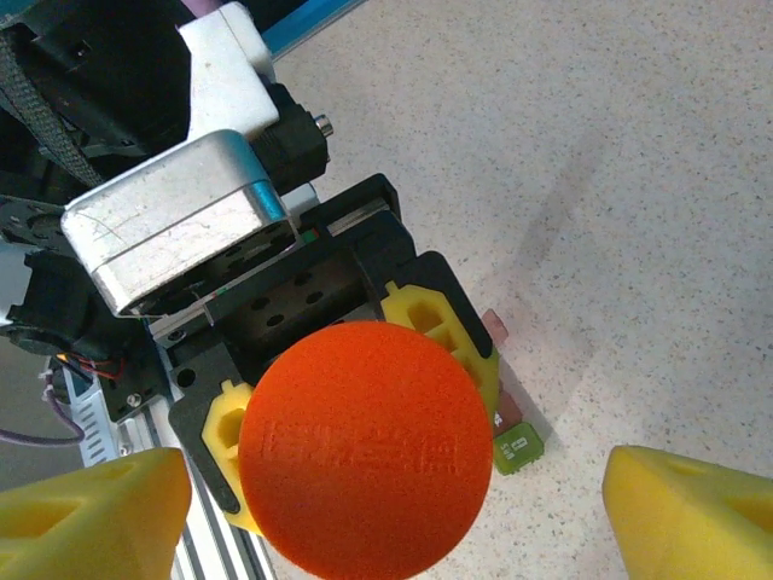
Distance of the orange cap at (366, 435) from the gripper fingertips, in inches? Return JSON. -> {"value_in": 0.4}
